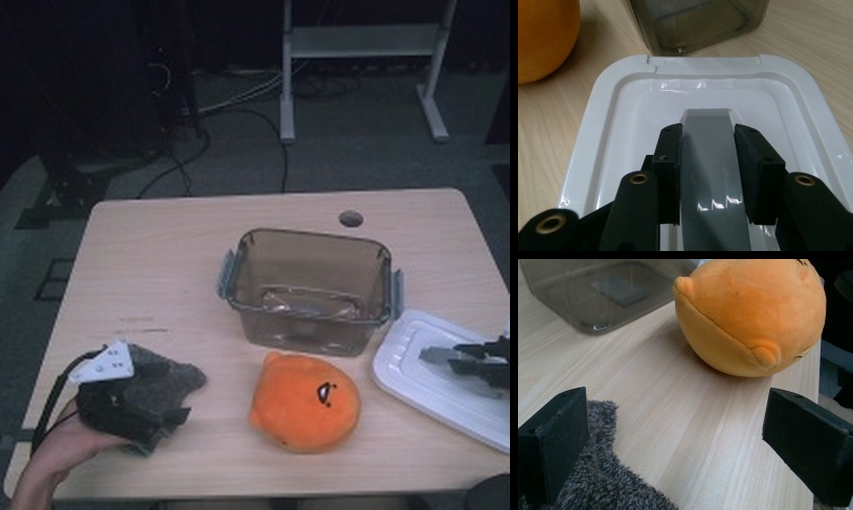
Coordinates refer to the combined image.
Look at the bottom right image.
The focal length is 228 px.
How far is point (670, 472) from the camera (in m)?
0.163
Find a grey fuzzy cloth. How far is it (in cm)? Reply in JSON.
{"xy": [602, 483], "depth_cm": 11.7}
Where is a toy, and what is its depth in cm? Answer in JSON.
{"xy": [748, 310], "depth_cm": 17.1}
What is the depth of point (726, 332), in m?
0.181
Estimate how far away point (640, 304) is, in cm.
26.3
